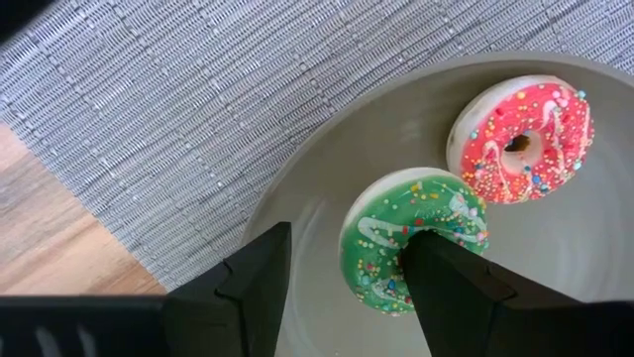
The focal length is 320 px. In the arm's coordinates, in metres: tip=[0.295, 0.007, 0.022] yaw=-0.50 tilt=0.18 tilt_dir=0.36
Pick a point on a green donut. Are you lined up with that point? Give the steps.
Green donut: at (381, 244)
Spot straight below the gripper: (349, 237)
Error right in the picture ≈ 0.008 m
Error up in the picture ≈ 0.001 m
Picture right, in the arm's axes = (cos(yaw), sin(yaw)) = (cos(-0.50), sin(-0.50)) = (0.878, -0.479)
Picture up, in the arm's axes = (-sin(yaw), cos(yaw)) = (0.479, 0.878)
Move = error right * picture right + error up * picture up = 0.008 * (0.878, -0.479) + 0.001 * (0.479, 0.878) = (0.008, -0.003) m
Target = tip + move = (0.295, 0.007) + (0.008, -0.003) = (0.303, 0.004) m
Distance to move = sqrt(0.008^2 + (-0.003)^2) = 0.009 m
Lined up (within 0.02 m)? 0.009 < 0.02, so yes
